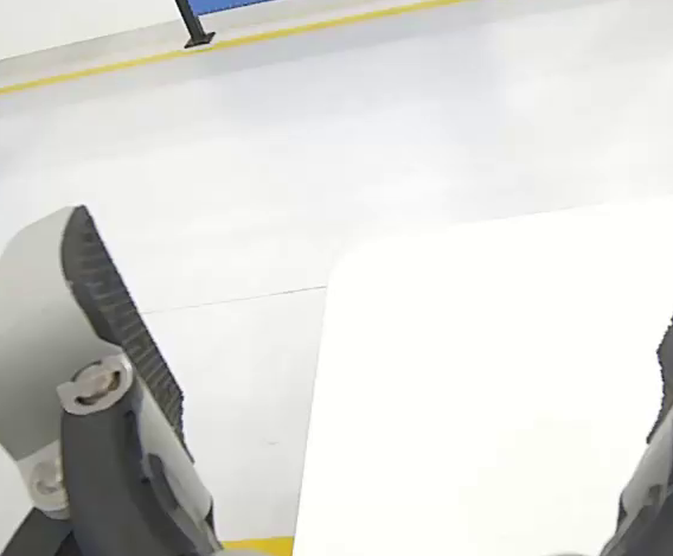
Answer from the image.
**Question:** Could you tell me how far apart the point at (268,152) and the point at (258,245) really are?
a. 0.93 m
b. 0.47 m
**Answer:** b. 0.47 m

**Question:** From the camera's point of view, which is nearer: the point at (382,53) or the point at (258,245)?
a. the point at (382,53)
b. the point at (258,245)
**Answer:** b. the point at (258,245)

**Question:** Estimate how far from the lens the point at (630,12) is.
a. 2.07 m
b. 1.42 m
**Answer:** a. 2.07 m

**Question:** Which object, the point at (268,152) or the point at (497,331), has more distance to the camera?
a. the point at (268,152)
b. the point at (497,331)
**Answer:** a. the point at (268,152)

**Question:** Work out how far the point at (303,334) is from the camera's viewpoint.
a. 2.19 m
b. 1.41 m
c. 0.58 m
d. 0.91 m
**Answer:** b. 1.41 m

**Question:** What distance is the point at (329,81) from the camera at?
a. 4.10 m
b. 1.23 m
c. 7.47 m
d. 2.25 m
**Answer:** d. 2.25 m

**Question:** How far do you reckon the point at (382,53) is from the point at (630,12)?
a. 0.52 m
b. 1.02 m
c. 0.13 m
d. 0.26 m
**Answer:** b. 1.02 m

